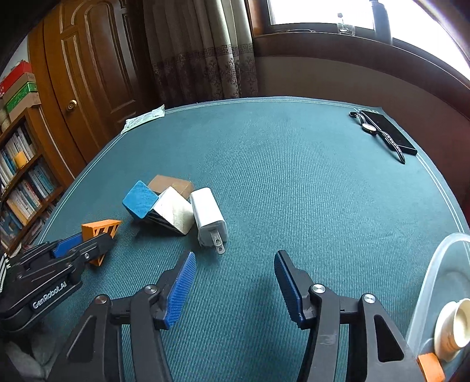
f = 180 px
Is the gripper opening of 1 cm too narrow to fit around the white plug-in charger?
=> yep
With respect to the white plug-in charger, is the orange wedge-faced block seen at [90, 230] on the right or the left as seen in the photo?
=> left
